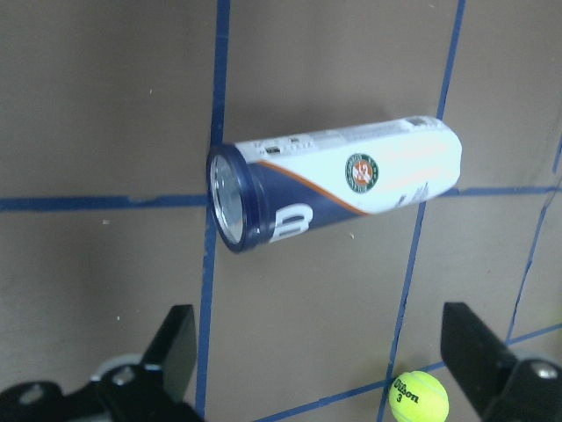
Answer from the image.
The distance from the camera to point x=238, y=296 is 37 centimetres.
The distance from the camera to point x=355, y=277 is 43 centimetres.
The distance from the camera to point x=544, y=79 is 49 centimetres.
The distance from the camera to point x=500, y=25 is 43 centimetres.
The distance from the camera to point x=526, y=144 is 51 centimetres.
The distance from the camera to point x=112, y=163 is 29 centimetres.
